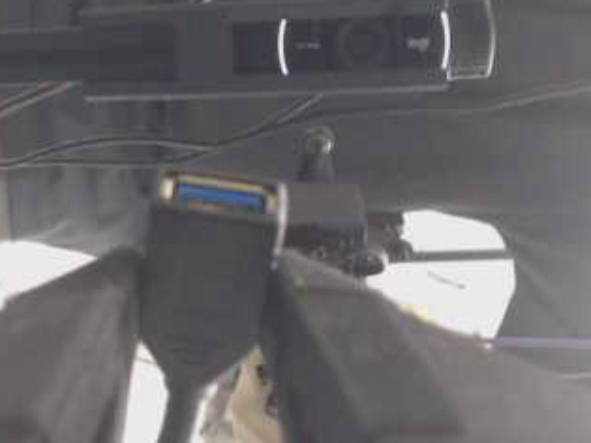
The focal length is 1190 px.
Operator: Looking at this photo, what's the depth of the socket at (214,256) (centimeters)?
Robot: 15.5
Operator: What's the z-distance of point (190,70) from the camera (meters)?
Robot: 0.452
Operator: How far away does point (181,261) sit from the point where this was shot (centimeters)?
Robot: 15.5
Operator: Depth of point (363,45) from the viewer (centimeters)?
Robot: 44.9
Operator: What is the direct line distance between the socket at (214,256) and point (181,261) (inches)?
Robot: 0.2
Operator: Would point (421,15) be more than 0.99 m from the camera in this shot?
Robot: No
